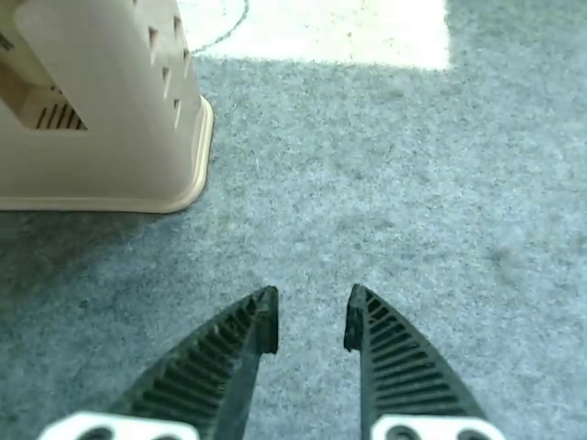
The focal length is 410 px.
What depth does the camera see the surface at (150, 364) at?
1. 0.164m
2. 0.700m
3. 0.080m
4. 0.339m
1.
Tell me the distance from the camera to the surface at (52, 323).
1. 0.617m
2. 0.169m
3. 0.323m
4. 1.177m
2.
How far is the surface at (430, 69) from where the picture was taken?
1. 0.244m
2. 0.123m
1.
does the surface at (532, 100) sit closer to the lens than the surface at (83, 360) does
1. No
2. Yes
1.
What depth does the camera see the surface at (22, 324) at?
1. 0.169m
2. 0.084m
1.
How far does the surface at (254, 283) lie from the point of view of this shot?
1. 0.180m
2. 0.086m
3. 0.259m
4. 0.125m
1.
